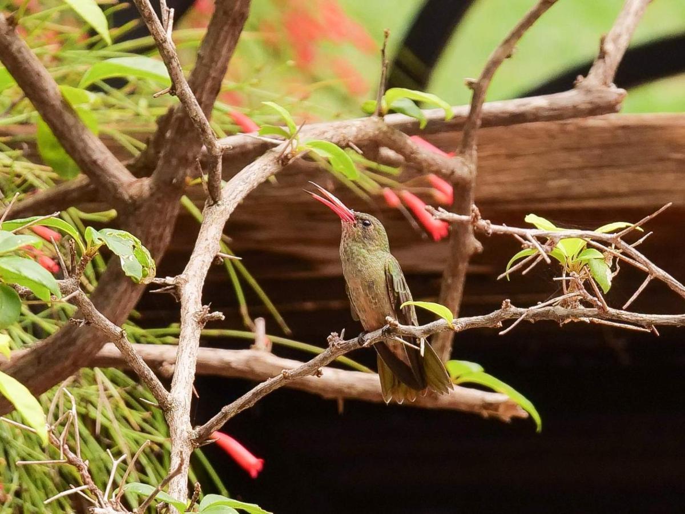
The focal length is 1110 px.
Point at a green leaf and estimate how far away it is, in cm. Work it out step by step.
Pixel: (127, 69)
Opposite edges: (83, 74), (165, 68)
Apparent size = sqrt((165 - 83)^2 + (74 - 68)^2) = 82 px
True size ≈ 3.1 cm
Depth = focal length * true size / apparent size = 1110 * 3.1 / 82 = 42.0 cm
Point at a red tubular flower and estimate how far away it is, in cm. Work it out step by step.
Pixel: (424, 216)
Opposite edges: (402, 191), (444, 236)
Apparent size = sqrt((444 - 402)^2 + (236 - 191)^2) = 62 px
True size ≈ 2.8 cm
Depth = focal length * true size / apparent size = 1110 * 2.8 / 62 = 50.1 cm
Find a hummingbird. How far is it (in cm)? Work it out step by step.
Pixel: (384, 301)
Opposite edges: (312, 182), (421, 394)
Apparent size = sqrt((421 - 312)^2 + (394 - 182)^2) = 238 px
True size ≈ 9.0 cm
Depth = focal length * true size / apparent size = 1110 * 9.0 / 238 = 42.0 cm
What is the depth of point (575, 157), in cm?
57.1
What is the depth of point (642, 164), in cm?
56.4
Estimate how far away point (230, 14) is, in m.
0.39
